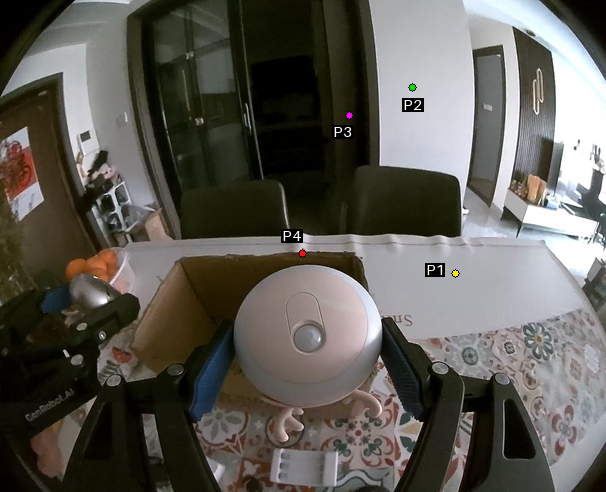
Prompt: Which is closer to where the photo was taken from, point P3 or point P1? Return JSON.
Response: {"answer": "point P1"}

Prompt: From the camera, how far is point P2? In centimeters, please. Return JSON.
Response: {"answer_cm": 88}

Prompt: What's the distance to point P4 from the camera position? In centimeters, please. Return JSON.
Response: {"answer_cm": 26}

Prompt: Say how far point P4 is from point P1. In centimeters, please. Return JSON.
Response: {"answer_cm": 35}

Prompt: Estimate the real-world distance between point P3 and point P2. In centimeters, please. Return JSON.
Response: {"answer_cm": 45}

